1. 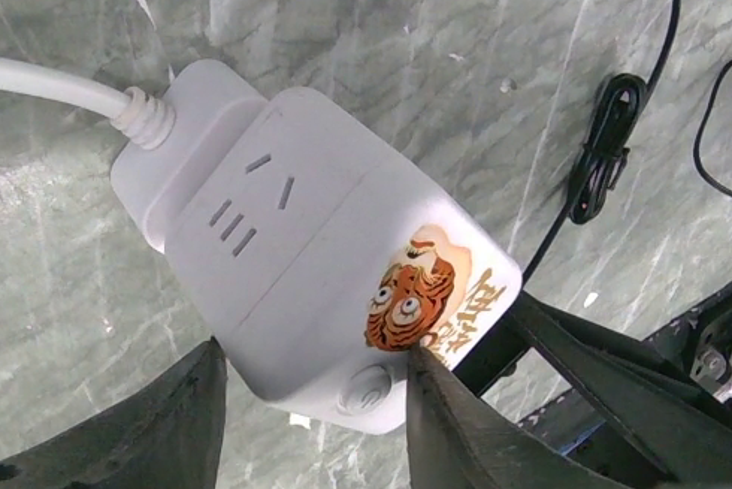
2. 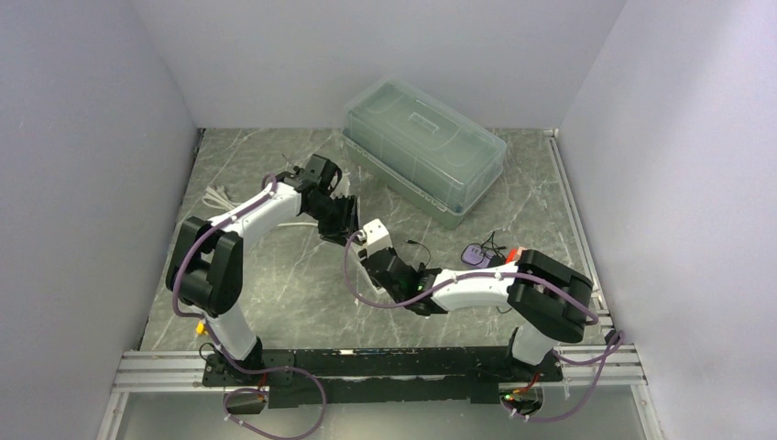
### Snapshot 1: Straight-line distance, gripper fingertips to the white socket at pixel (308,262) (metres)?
0.030 meters

